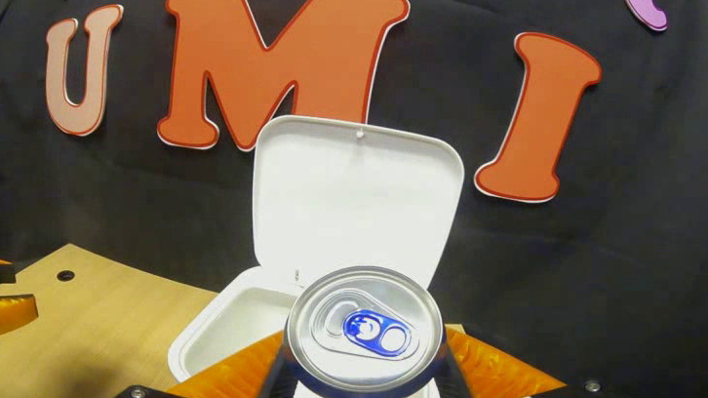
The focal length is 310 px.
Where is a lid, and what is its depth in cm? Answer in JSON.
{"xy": [359, 182], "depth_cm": 27.0}
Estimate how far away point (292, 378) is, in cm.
11.2
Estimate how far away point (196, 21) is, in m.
0.33
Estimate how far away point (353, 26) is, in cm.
34.0
